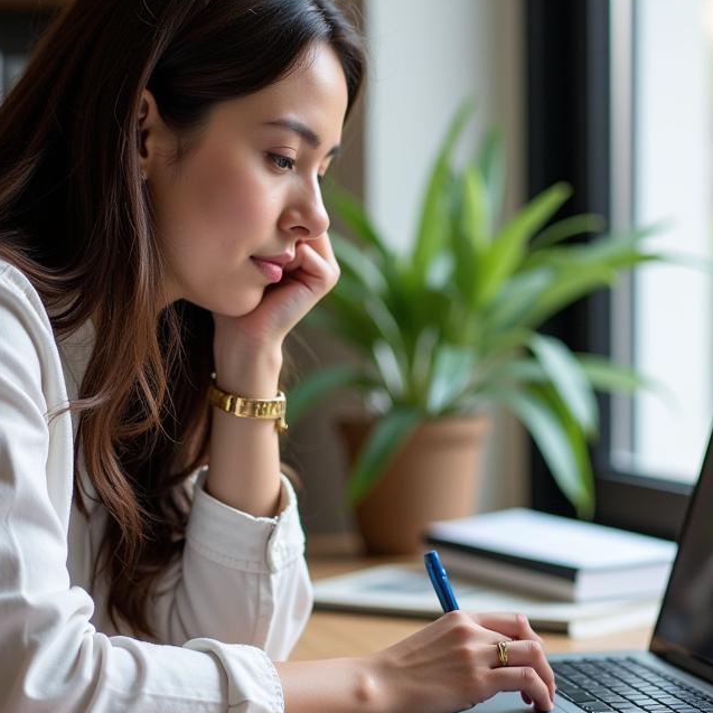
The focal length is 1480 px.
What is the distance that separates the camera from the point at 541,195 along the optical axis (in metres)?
2.38

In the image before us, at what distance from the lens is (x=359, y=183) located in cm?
229

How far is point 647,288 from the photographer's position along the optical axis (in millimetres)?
2345

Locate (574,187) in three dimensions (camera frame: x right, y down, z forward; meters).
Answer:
(0.34, -0.27, 2.35)

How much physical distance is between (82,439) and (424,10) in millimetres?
1276

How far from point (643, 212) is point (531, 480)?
45cm

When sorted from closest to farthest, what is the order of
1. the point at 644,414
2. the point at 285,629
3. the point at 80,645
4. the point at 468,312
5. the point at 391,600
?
the point at 80,645, the point at 285,629, the point at 391,600, the point at 468,312, the point at 644,414

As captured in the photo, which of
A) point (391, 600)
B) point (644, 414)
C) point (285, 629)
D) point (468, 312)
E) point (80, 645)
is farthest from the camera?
point (644, 414)

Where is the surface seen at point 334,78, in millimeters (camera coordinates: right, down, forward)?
(-19, -239, 1289)

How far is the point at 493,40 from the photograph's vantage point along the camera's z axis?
92.2 inches

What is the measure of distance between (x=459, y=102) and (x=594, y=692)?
134 cm

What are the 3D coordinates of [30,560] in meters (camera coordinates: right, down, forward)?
(-0.21, 0.13, 0.94)

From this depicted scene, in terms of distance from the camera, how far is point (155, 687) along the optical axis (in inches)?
38.0

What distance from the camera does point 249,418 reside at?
1379mm

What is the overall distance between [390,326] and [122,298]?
2.95ft

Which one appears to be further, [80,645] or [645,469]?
[645,469]

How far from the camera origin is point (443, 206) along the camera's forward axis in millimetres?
2071

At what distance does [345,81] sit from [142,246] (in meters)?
0.28

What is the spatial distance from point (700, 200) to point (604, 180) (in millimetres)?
161

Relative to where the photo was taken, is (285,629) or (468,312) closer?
(285,629)

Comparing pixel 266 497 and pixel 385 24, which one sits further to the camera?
pixel 385 24

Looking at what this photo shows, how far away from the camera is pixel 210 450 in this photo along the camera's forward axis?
1.38 metres

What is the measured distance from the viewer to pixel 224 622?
1294 mm
